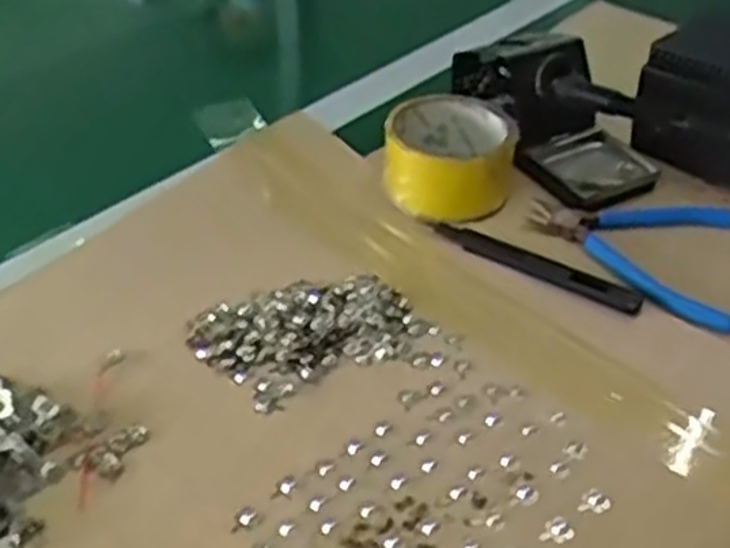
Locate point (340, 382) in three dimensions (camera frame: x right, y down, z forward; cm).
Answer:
(-1.3, 5.8, 48.5)

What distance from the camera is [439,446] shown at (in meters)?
0.450

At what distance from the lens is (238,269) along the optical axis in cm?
55.7

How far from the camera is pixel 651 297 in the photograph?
0.532 meters

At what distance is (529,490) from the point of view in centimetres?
42.7

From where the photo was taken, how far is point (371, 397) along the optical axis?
1.560ft

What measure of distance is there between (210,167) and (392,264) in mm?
148

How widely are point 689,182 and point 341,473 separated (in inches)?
13.88

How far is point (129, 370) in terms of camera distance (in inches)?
19.44

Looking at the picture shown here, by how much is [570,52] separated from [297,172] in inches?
8.36

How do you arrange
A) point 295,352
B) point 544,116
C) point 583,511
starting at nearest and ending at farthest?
point 583,511 → point 295,352 → point 544,116

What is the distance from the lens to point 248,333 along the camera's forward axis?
0.511 m

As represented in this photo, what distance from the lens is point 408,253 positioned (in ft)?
1.865

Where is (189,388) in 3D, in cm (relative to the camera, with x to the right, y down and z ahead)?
(-9.3, 6.1, 48.7)

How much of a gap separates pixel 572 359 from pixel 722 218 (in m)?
0.170

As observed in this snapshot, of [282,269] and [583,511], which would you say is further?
[282,269]

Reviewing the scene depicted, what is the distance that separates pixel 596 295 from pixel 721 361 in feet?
0.260

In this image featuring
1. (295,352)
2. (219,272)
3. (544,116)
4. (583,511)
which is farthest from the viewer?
(544,116)

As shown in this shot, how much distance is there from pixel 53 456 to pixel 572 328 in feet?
0.933

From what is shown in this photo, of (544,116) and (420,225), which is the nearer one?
(420,225)

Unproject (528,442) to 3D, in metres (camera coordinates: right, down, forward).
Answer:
(0.082, 0.084, 0.450)

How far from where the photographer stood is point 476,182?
568mm

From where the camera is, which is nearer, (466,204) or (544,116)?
(466,204)
